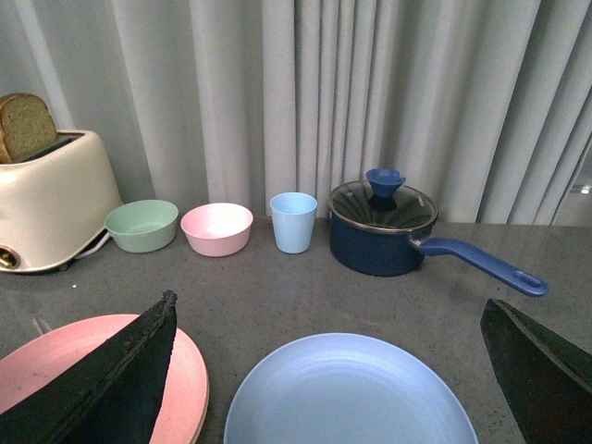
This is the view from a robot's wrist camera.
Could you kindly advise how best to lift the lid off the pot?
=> Grip the knob and lift straight up.
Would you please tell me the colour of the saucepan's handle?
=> The saucepan's handle is dark blue.
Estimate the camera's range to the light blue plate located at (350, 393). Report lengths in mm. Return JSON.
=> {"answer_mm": 381}
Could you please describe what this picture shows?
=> A gripper's dark jaws reach over a grey tabletop set with plates, two small bowls, a cup, a lidded saucepan and a toaster holding bread, with a pale curtain behind.
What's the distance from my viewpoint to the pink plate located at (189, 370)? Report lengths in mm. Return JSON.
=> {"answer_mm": 374}
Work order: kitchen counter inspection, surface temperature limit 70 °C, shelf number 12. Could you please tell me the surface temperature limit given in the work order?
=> 70 °C
